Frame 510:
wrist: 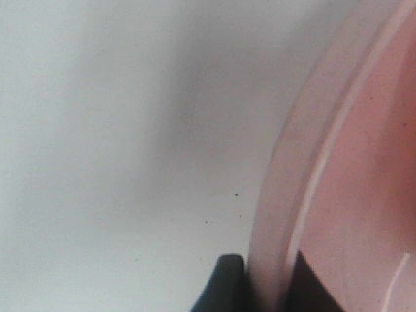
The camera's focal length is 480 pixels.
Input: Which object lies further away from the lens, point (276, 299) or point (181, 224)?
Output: Point (181, 224).
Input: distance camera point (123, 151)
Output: 19.1 centimetres.
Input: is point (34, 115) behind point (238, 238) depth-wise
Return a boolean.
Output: False
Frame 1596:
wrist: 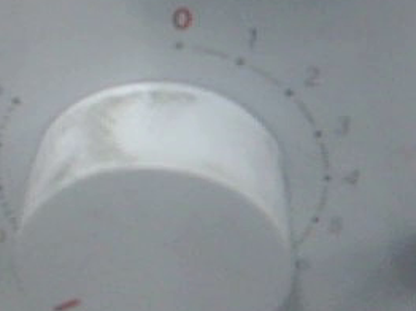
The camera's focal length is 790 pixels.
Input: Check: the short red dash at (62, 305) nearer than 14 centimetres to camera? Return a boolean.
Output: True
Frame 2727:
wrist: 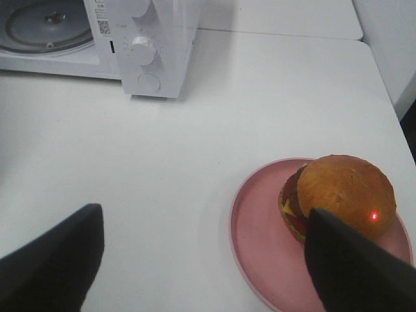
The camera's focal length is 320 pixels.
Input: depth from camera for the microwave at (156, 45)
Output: 46.8 centimetres.
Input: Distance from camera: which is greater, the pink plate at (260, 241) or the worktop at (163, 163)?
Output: The worktop.
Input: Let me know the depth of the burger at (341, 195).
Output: 32.0 centimetres.
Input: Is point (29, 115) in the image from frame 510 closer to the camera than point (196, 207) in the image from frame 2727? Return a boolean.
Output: True
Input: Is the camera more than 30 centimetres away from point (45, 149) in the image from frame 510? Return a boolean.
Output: False
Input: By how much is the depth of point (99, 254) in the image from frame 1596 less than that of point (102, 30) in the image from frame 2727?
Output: 37.8 centimetres.
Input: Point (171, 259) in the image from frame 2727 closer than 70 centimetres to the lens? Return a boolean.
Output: True
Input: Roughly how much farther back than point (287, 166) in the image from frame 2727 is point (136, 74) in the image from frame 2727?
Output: 7.3 centimetres.
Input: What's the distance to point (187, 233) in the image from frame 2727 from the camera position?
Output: 39.4 centimetres.
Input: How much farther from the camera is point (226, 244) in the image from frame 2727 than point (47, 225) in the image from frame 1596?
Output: 28.6 centimetres.
